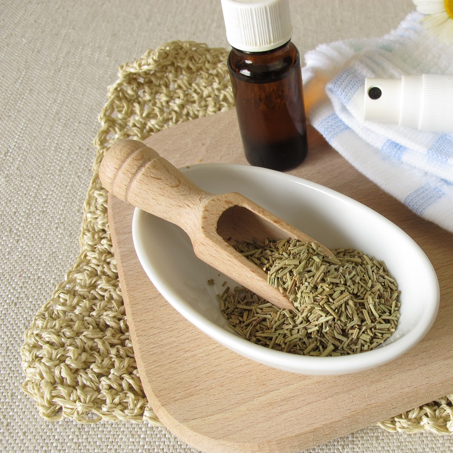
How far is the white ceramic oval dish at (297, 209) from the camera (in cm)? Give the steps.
Endpoints: (133, 213), (430, 327)
Actual size: about 9.0 cm
Size in pixels = sqrt((430 - 133)^2 + (327 - 213)^2) = 318 px
Focal length: about 1010 px
Distance = focal length * actual size / size in pixels = 1010 * 9.0 / 318 = 28.6 cm
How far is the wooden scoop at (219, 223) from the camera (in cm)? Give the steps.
Endpoints: (101, 183), (291, 302)
Actual size: about 6.2 cm
Size in pixels = sqrt((291 - 101)^2 + (302 - 183)^2) = 224 px
Distance = focal length * actual size / size in pixels = 1010 * 6.2 / 224 = 28.0 cm
